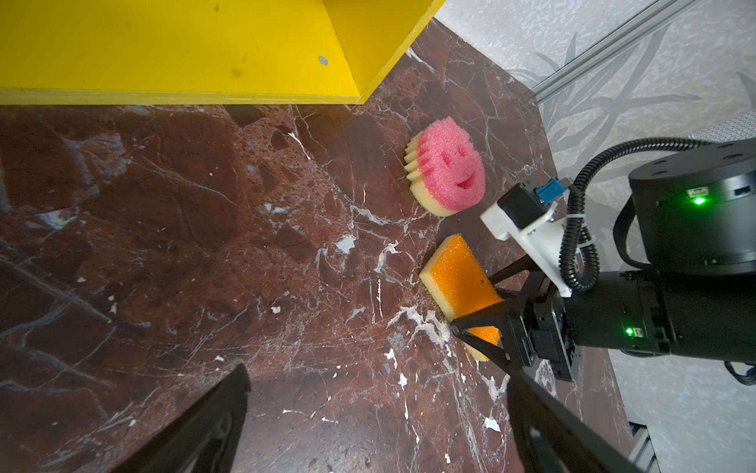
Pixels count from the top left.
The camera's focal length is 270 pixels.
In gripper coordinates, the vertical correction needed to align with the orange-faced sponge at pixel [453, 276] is 7.5 cm down.
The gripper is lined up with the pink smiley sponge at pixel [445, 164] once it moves 7.8 cm to the right and 2.3 cm up.
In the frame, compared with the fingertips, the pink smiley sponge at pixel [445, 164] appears higher.
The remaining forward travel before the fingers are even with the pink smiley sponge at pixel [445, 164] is 22.7 cm.
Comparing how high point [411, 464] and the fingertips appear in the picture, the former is lower.
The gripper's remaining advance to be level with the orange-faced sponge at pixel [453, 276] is 17.1 cm.
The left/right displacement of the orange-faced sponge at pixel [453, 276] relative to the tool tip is 8.4 cm to the right.
